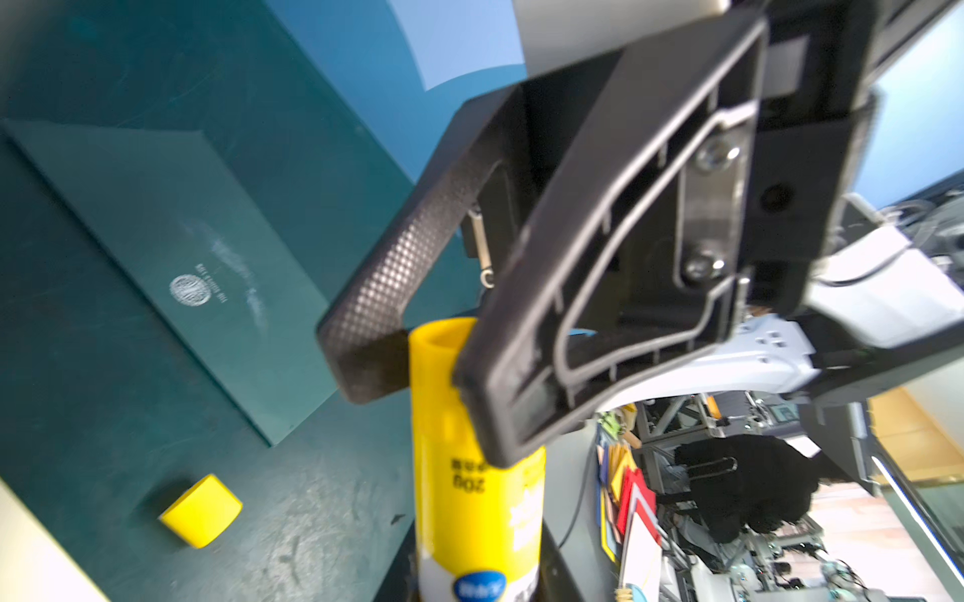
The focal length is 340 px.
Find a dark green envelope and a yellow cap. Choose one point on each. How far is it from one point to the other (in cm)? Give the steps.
Dark green envelope: pixel (145, 184), depth ≈ 22.3 cm
Yellow cap: pixel (202, 512), depth ≈ 17.3 cm
Gap in the image plane ≈ 19.3 cm
Depth gap = 22.3 − 17.3 = 5.0 cm
Straight-line distance = √(gap in the image plane² + depth gap²) = √(19.3² + 5.0²) = 19.9 cm
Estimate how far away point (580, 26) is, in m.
0.086
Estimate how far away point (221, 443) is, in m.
0.205
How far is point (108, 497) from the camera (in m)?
0.162
